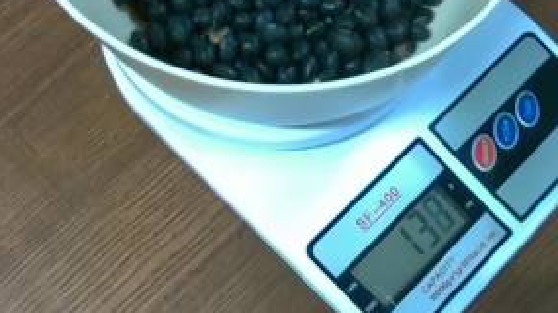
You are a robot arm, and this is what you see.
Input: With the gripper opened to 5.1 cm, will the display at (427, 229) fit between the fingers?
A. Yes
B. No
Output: A. Yes
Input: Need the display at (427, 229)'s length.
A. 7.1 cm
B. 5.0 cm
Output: B. 5.0 cm
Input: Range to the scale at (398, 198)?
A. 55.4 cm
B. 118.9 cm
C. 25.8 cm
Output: C. 25.8 cm
